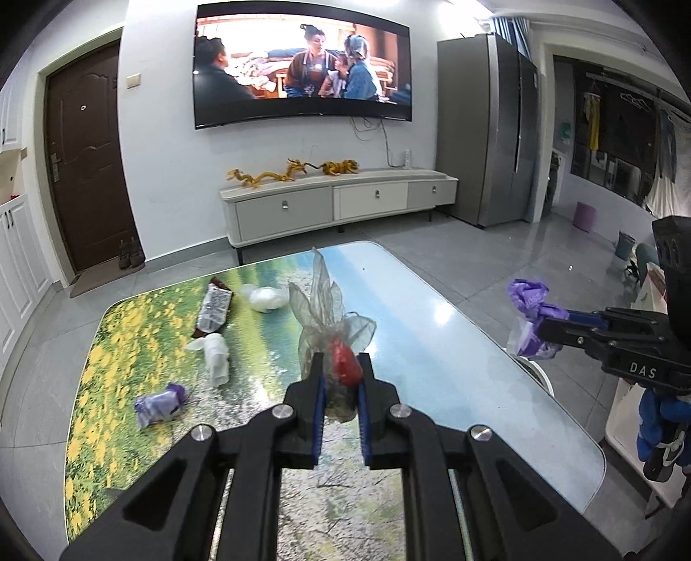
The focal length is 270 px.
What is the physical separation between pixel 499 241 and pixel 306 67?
1.856 m

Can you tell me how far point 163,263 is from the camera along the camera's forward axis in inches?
57.15

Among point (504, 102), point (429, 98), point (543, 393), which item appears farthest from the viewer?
point (429, 98)

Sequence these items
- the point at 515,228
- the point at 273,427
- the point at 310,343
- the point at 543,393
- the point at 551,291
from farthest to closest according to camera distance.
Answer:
the point at 515,228 → the point at 551,291 → the point at 543,393 → the point at 310,343 → the point at 273,427

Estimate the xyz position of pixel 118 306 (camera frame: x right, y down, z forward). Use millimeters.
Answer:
(-433, 31, 377)

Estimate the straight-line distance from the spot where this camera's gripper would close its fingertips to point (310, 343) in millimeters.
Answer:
24

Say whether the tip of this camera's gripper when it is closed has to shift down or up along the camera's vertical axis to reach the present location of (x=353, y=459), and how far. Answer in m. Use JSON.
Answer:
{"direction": "down", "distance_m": 0.113}

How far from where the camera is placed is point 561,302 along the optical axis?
1125 mm

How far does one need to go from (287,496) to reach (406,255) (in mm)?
1491

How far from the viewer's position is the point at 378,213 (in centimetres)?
177.2

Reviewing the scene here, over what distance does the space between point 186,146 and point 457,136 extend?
203.2cm

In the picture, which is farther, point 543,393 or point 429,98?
point 429,98

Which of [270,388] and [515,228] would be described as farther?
[515,228]

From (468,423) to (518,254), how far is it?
1848 millimetres

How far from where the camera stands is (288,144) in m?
1.488

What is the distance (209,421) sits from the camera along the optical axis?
0.730ft

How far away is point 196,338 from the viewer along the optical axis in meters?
0.305

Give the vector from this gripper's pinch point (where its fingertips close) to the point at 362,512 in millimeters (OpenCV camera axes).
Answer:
(17, 141, 26)

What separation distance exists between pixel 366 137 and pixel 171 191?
4.565 feet

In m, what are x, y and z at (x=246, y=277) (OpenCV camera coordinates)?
(-0.169, -0.024, 0.451)

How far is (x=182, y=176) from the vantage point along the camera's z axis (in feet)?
4.160

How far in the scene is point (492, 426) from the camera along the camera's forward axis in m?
0.211

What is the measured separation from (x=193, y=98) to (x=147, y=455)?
1.607 m

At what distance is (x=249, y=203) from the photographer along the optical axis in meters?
1.297

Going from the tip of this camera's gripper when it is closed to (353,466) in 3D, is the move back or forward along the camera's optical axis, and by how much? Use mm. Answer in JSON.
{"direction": "forward", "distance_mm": 62}

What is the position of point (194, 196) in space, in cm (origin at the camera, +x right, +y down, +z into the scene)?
(-90.5, -57.4, 137.1)

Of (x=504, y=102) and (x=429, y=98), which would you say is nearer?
(x=504, y=102)
